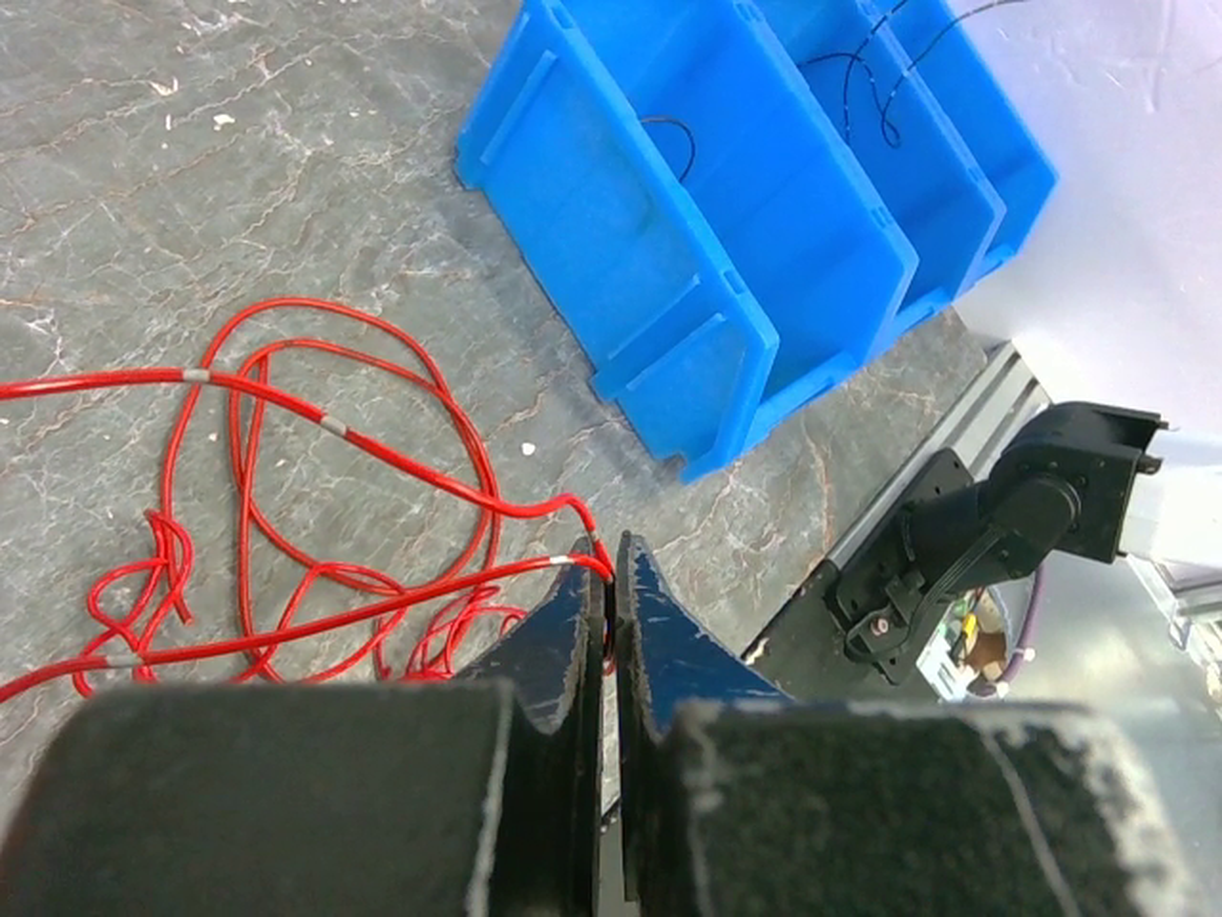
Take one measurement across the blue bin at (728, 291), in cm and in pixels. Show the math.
Physical span ≈ 17.8 cm
Edge pixels: (544, 285), (819, 109)
Span in pixels = √((819 − 544)² + (285 − 109)²) = 326 px
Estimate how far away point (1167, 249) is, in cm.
59.2
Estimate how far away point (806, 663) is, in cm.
41.1
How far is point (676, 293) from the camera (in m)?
0.335
